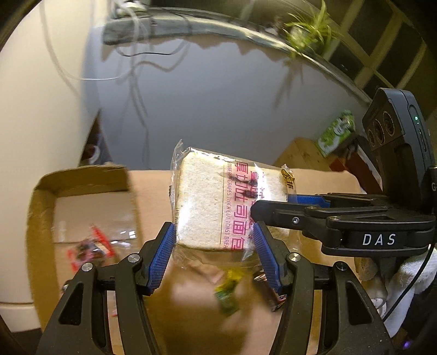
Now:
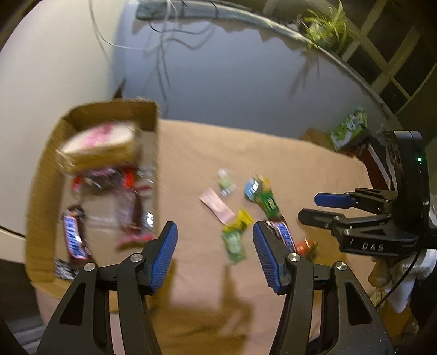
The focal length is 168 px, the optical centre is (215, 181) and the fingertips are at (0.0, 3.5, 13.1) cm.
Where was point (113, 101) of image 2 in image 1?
[81, 167]
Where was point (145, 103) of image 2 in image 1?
[114, 169]
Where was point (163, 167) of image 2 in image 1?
[145, 230]
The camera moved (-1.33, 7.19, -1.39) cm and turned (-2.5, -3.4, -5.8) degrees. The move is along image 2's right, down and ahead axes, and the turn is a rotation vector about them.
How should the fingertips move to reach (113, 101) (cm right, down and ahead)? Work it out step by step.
In image 1: (81, 167)
Lens distortion: too large to triangulate
Depth ≈ 18.8 cm
Right of the camera ≈ -14.7 cm
Down from the camera ≈ -11.4 cm
Offset = (right, down, depth) - fingertips = (-14.7, -11.4, 18.8) - (0.0, 3.5, 13.1) = (-14.7, -14.9, 5.7) cm
Would closing now pinch that exact spot? no
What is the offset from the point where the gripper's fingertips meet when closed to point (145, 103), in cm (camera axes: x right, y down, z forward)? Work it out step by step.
In image 1: (114, 169)
Lens distortion: too large to triangulate
Depth ≈ 20.1 cm
Right of the camera ≈ -9.7 cm
Down from the camera ≈ -10.8 cm
Offset = (right, down, depth) - fingertips = (-9.7, -10.8, 20.1) - (0.0, 3.5, 13.1) = (-9.7, -14.3, 7.0) cm
Would closing now pinch that exact spot? no
